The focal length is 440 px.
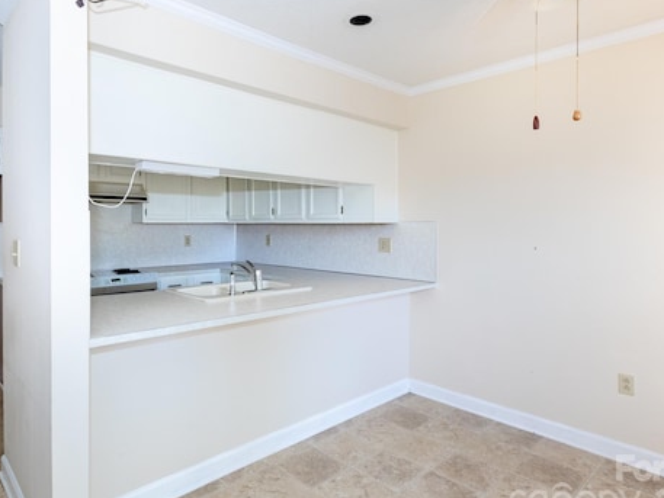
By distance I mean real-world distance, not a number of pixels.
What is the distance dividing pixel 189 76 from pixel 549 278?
7.79 ft

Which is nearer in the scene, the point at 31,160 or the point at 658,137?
the point at 31,160

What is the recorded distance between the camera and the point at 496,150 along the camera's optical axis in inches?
118

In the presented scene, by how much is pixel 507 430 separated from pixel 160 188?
325 centimetres

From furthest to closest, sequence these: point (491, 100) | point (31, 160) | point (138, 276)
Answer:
point (138, 276) → point (491, 100) → point (31, 160)

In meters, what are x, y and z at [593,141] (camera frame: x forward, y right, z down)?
(2.61, 1.48, -0.62)

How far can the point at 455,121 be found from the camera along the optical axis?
3.17 meters

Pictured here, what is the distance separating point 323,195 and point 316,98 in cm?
96

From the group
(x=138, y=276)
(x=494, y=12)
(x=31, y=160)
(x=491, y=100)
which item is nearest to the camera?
(x=31, y=160)

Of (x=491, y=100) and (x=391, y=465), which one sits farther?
(x=491, y=100)

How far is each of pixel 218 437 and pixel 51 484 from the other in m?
0.86

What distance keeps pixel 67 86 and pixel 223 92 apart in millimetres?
916

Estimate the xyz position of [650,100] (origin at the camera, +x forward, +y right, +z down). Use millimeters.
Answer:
(2434, 1670, -787)

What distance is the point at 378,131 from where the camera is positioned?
3293mm

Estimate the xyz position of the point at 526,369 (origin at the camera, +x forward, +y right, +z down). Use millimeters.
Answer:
(2944, 1224, 759)

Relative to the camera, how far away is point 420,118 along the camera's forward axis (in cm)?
334

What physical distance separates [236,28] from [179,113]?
1.80ft

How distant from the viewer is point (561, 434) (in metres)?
2.81

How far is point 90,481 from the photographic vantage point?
5.97ft

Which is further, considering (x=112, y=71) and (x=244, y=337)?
(x=244, y=337)

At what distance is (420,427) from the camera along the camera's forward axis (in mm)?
2923

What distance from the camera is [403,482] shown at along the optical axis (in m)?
2.32

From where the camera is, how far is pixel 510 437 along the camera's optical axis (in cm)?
284
